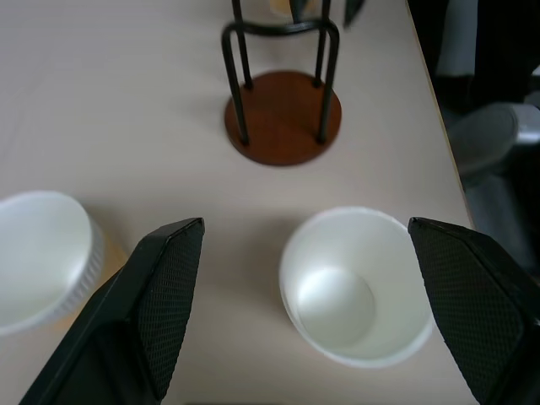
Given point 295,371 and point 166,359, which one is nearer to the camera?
point 166,359

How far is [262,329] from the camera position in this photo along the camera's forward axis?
22.4 centimetres

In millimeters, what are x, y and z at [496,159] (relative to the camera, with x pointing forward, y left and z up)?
(422, -290, 57)

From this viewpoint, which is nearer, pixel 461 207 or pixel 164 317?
pixel 164 317

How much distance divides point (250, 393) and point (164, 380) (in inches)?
6.41

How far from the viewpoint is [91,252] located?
174 mm

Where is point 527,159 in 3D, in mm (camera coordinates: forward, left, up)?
(405, -318, 54)

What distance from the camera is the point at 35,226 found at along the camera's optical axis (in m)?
0.189

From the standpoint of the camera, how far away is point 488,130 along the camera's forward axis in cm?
43.6

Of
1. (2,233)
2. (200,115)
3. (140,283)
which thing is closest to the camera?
(140,283)

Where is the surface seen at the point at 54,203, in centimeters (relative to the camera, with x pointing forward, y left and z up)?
(18.4, 12.0, 0.0)

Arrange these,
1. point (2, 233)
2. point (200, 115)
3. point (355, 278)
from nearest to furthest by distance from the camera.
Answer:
point (2, 233)
point (355, 278)
point (200, 115)

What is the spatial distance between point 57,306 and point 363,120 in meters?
0.261

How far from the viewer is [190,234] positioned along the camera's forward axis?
0.090m

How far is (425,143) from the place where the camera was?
284 millimetres

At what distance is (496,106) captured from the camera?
0.422 m

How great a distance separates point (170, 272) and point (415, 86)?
1.025 ft

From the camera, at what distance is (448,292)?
0.268ft

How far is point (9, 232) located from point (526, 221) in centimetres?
51.4

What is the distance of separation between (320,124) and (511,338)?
22.4 cm

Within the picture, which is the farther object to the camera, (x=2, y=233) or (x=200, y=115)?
(x=200, y=115)

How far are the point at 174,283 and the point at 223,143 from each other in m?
0.225

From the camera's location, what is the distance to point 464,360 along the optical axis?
75 mm
